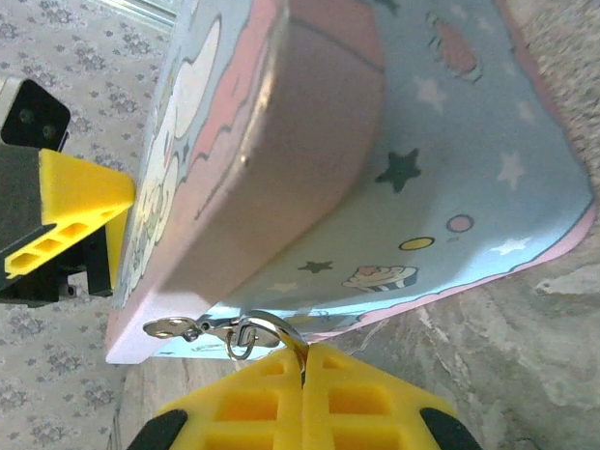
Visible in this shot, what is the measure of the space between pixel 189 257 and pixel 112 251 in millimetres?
199

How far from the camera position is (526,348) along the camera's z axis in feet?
0.267

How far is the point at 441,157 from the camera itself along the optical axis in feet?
0.181

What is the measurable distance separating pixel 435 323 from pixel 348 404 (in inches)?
1.65

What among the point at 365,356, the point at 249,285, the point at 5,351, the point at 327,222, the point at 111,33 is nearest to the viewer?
the point at 327,222

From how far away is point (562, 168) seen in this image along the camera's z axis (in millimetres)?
69

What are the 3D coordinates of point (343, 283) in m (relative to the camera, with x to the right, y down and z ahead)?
(0.010, 0.014, 0.087)

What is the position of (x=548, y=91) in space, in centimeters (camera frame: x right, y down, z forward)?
(5.8, -3.1, 8.7)

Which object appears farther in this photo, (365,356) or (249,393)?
(365,356)

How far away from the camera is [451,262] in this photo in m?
0.080

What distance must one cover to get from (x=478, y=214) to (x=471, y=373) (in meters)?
0.048

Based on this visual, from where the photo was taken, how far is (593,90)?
0.260ft

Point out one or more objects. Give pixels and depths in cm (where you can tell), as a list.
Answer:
- thin key ring (267, 325)
- pastel box (442, 157): 5.5 cm

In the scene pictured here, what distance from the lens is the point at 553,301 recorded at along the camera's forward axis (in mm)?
78

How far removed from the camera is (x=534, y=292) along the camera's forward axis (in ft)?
0.269

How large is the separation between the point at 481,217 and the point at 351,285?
3.5 cm

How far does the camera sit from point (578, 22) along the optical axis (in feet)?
0.278

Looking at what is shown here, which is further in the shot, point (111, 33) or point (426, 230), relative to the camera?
point (111, 33)
